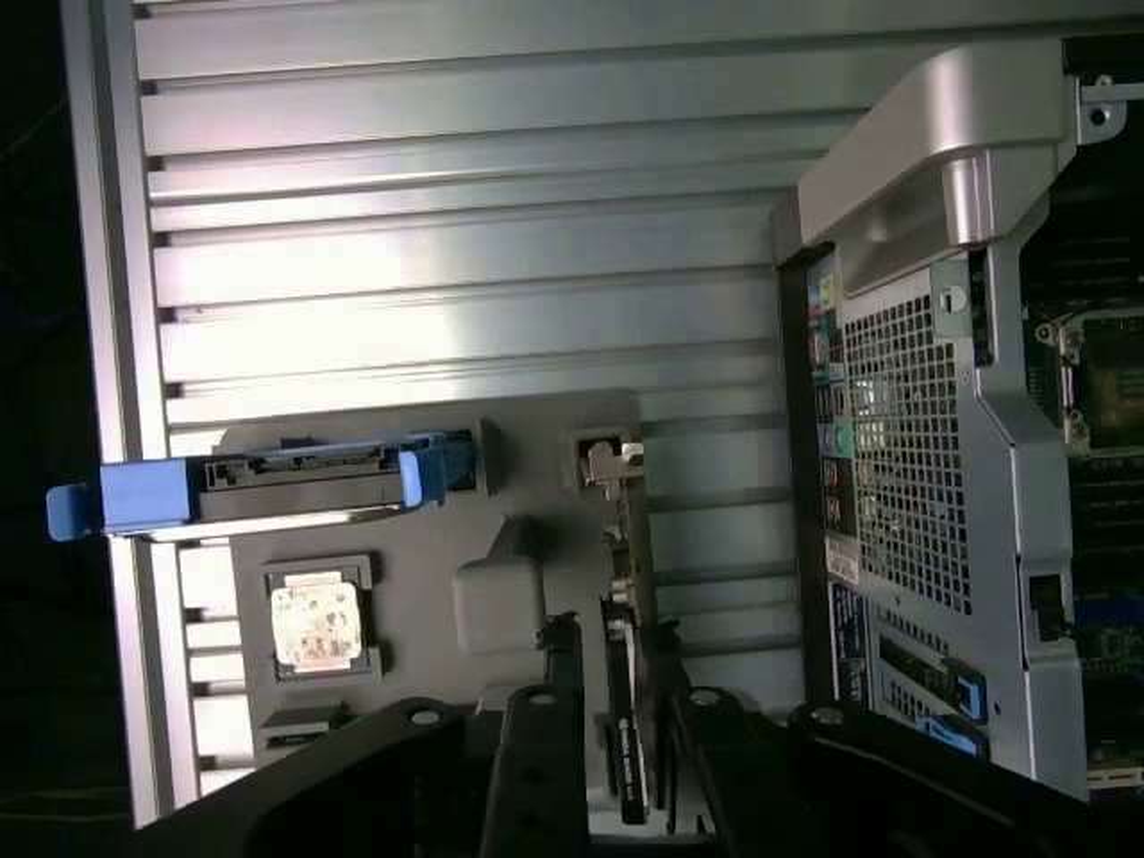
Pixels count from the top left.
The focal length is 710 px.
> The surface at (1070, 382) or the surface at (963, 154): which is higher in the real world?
The surface at (963, 154)
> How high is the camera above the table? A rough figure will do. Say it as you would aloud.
Three hundred seventy-three millimetres
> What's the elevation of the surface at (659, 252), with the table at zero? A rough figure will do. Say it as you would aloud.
Zero millimetres
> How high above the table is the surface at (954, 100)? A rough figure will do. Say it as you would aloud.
One hundred sixty-five millimetres
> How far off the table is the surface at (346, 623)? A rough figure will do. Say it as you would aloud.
Twenty-two millimetres
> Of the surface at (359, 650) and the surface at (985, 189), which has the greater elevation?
The surface at (985, 189)
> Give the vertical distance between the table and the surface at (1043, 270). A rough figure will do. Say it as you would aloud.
Seventeen millimetres
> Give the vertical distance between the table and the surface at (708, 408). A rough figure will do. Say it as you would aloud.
Zero millimetres
